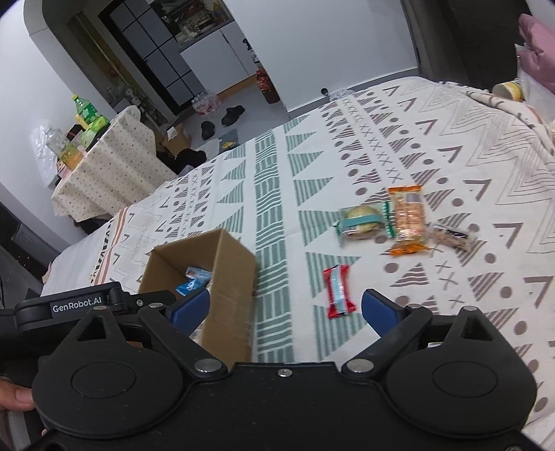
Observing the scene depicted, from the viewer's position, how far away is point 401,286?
0.906ft

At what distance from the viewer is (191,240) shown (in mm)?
351

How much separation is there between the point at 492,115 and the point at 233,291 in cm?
47.8

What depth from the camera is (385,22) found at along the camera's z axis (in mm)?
1043

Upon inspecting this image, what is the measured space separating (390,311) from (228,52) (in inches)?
108.53

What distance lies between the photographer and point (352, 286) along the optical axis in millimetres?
307

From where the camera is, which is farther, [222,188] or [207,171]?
[207,171]

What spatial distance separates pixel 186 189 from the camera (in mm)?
667

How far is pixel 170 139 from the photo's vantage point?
1952 mm

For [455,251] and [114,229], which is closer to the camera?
[455,251]

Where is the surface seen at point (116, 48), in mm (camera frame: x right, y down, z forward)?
(-2084, -2235, 2108)

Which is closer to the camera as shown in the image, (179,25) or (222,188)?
(222,188)

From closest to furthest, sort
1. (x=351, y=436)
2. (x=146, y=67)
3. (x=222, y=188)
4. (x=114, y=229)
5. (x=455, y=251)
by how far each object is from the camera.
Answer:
(x=351, y=436)
(x=455, y=251)
(x=222, y=188)
(x=114, y=229)
(x=146, y=67)

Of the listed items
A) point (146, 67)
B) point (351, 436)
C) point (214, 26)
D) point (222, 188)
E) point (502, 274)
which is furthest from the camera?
point (146, 67)

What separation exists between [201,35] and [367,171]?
258.8 centimetres

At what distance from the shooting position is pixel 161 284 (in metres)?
0.379

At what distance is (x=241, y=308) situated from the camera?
30.9 centimetres

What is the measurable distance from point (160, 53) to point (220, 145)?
1.941 metres

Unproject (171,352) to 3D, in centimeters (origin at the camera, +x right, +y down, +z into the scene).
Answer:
(-3.1, 3.4, 6.0)

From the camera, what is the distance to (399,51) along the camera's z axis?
1186mm

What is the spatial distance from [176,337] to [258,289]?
0.309 meters

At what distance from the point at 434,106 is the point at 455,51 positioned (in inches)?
9.29

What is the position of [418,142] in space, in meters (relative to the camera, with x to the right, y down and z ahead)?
(0.230, -0.146, 0.384)
